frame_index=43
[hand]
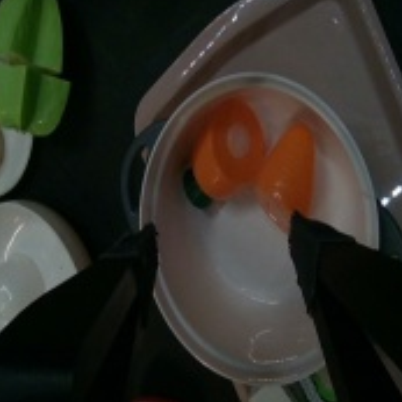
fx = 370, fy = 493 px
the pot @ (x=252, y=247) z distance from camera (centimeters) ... 22.7
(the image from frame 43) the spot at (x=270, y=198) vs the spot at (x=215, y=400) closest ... spot at (x=270, y=198)
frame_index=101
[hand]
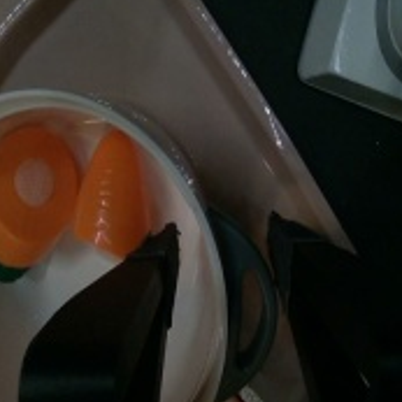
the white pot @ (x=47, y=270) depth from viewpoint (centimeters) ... 17.4
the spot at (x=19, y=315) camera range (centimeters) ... 16.8
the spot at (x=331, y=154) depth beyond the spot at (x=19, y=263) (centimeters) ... 2.7
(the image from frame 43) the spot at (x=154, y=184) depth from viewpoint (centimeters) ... 19.5
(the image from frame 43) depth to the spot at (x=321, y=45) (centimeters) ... 20.3
